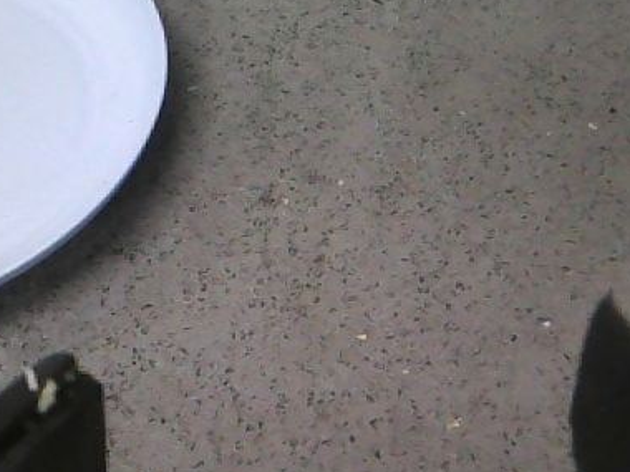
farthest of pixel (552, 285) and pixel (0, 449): Pixel (552, 285).
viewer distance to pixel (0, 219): 0.32 metres.
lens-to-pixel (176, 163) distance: 0.35 metres.
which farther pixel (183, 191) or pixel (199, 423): Pixel (183, 191).
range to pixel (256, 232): 0.33 metres.
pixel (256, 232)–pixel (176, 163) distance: 0.05 metres.
